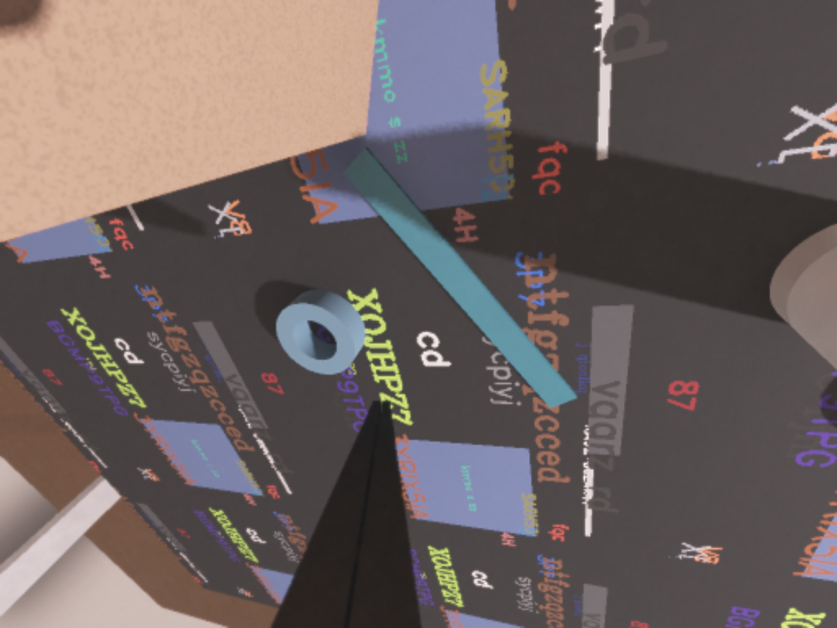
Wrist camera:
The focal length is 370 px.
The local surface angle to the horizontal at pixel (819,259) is 89 deg.
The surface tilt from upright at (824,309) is 0 deg.
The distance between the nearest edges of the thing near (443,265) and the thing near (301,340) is 6.1 centimeters.
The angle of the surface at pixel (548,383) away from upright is 89 deg.
